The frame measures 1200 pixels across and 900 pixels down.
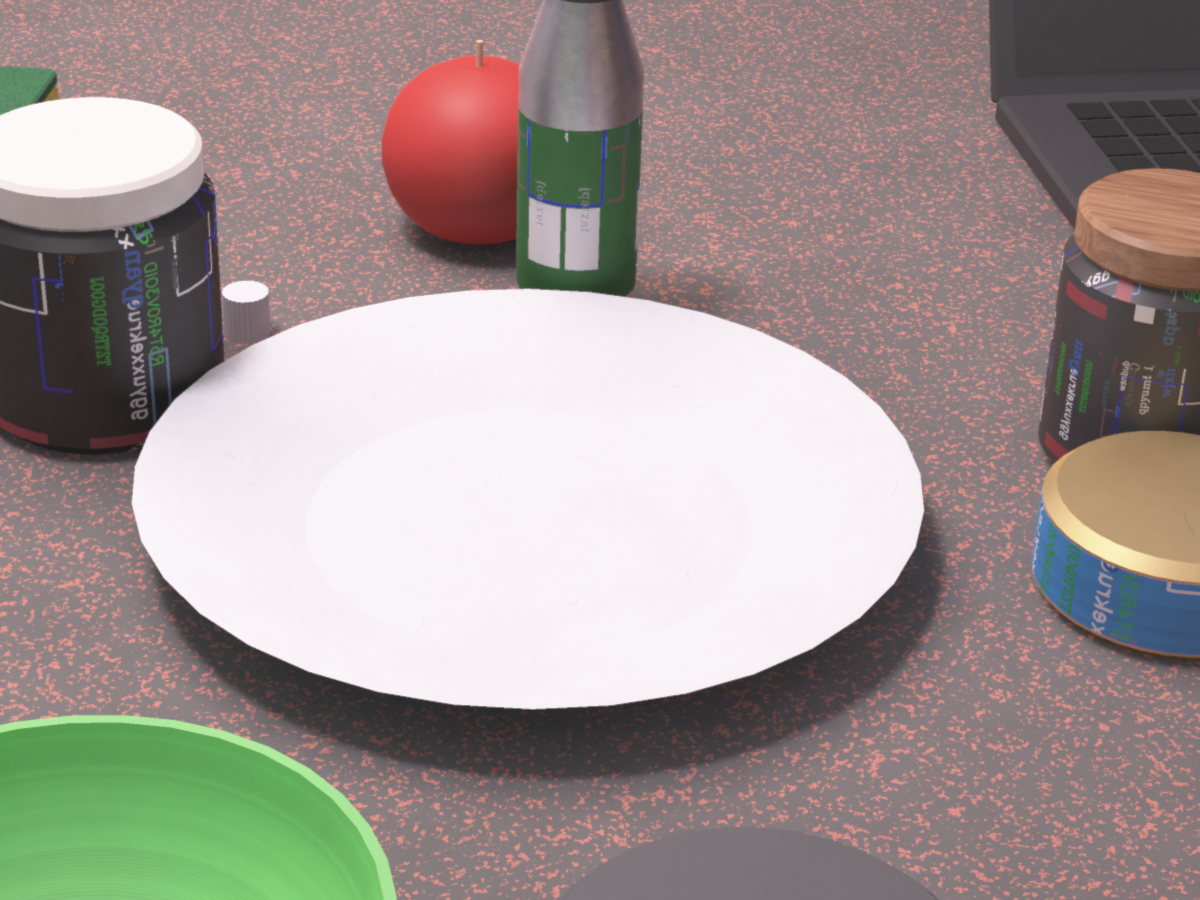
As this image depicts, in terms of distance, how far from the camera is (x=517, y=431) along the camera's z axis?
33.19 inches

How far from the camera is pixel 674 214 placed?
1001 mm

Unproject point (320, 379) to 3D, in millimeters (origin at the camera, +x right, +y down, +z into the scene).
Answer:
(-96, -24, 848)

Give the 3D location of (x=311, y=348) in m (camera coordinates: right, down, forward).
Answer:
(-0.100, -0.035, 0.856)

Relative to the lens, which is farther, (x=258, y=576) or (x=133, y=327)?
(x=133, y=327)

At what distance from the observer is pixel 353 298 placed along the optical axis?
0.931 metres

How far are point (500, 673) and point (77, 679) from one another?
0.124m

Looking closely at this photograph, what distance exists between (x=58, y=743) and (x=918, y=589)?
28.1cm

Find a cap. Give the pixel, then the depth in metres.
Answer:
(246,312), 0.892 metres

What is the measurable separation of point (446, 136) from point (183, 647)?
0.268 meters

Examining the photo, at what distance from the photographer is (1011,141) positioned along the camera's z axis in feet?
3.503

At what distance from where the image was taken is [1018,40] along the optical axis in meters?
1.083

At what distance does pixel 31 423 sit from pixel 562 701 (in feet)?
0.785

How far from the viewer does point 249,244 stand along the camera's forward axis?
0.967 m

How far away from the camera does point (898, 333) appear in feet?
3.018

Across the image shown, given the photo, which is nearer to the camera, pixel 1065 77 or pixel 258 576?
pixel 258 576

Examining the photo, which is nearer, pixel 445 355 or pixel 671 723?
pixel 671 723

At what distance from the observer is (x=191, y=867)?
0.626 metres
